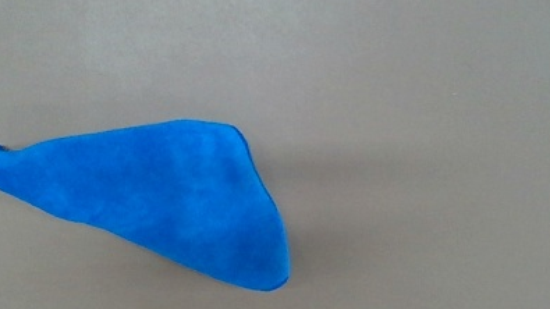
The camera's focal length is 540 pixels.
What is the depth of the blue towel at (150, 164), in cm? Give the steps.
Physical size ≈ 12.0 cm
Opposite edges: (122, 236), (166, 123)
Apparent size = √((166 - 122)² + (236 - 123)²) = 121 px
Depth = focal length × physical size / apparent size = 540 × 12.0 / 121 = 53.6 cm
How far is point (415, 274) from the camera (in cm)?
55.6
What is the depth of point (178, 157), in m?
0.52
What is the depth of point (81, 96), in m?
0.52
